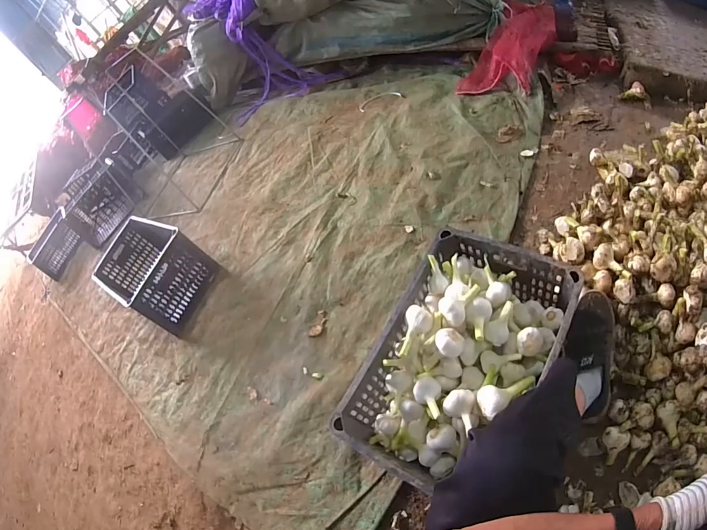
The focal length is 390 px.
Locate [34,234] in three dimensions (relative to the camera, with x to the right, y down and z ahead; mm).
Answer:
(-3246, -391, 2991)

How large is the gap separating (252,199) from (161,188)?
2.749 feet

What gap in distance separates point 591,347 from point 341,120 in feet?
4.391

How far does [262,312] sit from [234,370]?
7.40 inches

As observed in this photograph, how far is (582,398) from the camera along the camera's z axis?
535mm

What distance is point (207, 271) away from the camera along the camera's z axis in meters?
1.263

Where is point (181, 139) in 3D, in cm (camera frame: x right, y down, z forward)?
(-105.0, -80.4, 217.1)

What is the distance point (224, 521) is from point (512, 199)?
3.774 ft

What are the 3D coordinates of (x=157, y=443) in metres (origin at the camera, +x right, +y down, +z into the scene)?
(-0.589, 0.540, 0.985)

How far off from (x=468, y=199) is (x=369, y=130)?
572 millimetres

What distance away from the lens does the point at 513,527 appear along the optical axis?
0.900ft

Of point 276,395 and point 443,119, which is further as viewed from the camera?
point 443,119

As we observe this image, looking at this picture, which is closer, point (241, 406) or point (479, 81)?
point (241, 406)

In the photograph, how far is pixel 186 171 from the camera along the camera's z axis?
1933 millimetres

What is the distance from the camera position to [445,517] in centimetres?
33.9

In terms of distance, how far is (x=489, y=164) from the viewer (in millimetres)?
1123

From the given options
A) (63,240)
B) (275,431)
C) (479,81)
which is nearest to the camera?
(275,431)

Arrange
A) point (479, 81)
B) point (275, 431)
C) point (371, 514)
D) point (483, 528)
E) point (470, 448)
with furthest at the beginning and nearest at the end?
point (479, 81), point (275, 431), point (371, 514), point (470, 448), point (483, 528)

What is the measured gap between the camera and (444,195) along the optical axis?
1121mm

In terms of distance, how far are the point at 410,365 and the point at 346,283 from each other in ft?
1.330

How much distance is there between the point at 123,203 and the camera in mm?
2022

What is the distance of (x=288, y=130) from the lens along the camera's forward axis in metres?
1.704

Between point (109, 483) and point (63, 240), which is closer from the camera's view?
point (109, 483)
